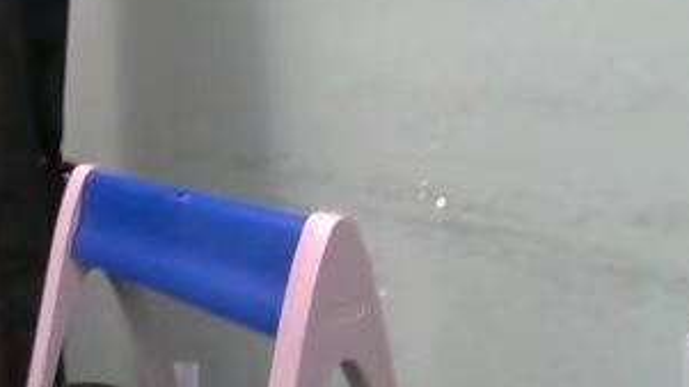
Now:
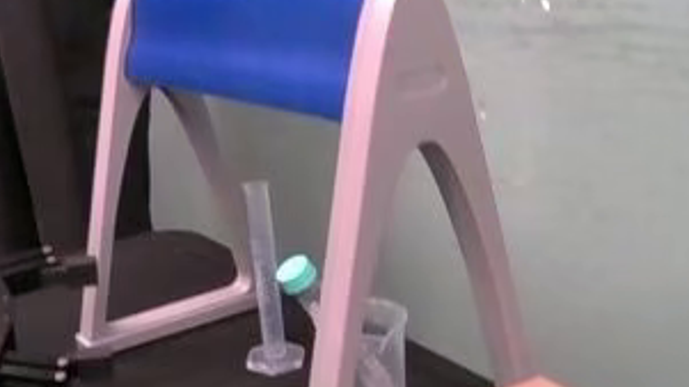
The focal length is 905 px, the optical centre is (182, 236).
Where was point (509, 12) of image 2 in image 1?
[409, 205]
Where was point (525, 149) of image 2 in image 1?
[420, 327]
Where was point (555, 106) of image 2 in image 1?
[446, 292]
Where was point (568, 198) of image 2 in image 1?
[457, 374]
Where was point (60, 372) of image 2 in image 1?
out of view
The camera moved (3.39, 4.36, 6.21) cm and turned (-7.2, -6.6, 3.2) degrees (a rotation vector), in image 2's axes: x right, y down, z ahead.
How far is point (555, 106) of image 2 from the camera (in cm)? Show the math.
Match in image 1: (446, 292)
Lens distortion: small
Corrected for the turn = (446, 292) rotated by (7.2, 6.6, -3.2) degrees = (564, 160)
Shift in y = 160 - 106 = 54 px
Pixels from centre = 160 - 236 = -76 px
Depth = (focal length * move down - pixels from centre * move ahead) / shift = (905 * 4.36 - (-76) * 6.21) / 54 = (3945.8 - (-471.96)) / 54 = 4417.76 / 54 = 81.8 cm
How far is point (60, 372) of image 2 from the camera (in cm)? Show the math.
Match in image 1: out of view, so can't triangulate
Estimated depth ≈ 45.9 cm
